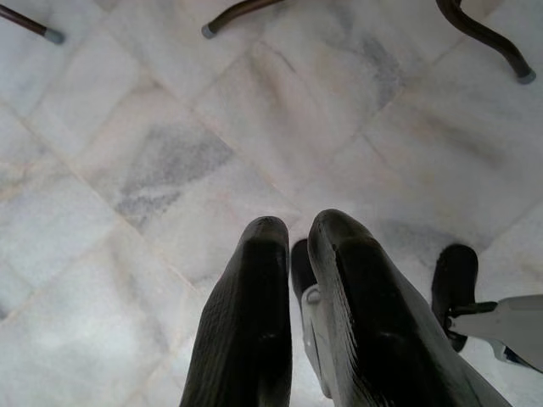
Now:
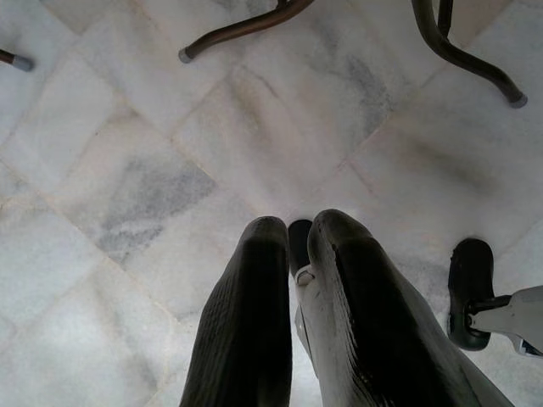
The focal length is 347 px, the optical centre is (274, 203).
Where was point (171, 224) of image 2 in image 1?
[189, 190]
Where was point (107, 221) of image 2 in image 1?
[126, 187]
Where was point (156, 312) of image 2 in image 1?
[171, 276]
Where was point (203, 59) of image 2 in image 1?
[224, 35]
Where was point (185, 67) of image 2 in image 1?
[207, 42]
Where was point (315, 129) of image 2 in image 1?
[330, 102]
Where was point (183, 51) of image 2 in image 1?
[206, 26]
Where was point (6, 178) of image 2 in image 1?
[31, 144]
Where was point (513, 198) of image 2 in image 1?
[523, 171]
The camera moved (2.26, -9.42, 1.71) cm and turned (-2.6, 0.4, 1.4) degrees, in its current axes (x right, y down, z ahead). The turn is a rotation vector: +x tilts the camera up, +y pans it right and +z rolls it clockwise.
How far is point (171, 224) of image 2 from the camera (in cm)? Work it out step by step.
In image 1: (189, 190)
Lens distortion: small
Corrected for the turn = (189, 190) rotated by (2.6, -0.4, -1.4) degrees = (186, 176)
Shift in y = 176 - 224 = -48 px
Pixels from centre = 176 - 203 = -27 px
Depth = (focal length * move down - pixels from centre * move ahead) / shift = (347 * (-9.42) - (-27) * 1.71) / (-48) = (-3268.74 - (-46.17)) / (-48) = -3222.57 / (-48) = 67.1 cm
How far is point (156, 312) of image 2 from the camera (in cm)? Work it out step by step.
In image 1: (171, 276)
Lens distortion: small
Corrected for the turn = (171, 276) rotated by (2.6, -0.4, -1.4) degrees = (171, 262)
Shift in y = 262 - 312 = -50 px
Pixels from centre = 262 - 203 = 59 px
Depth = (focal length * move down - pixels from centre * move ahead) / shift = (347 * (-9.42) - 59 * 1.71) / (-50) = (-3268.74 - 100.89) / (-50) = -3369.63 / (-50) = 67.4 cm
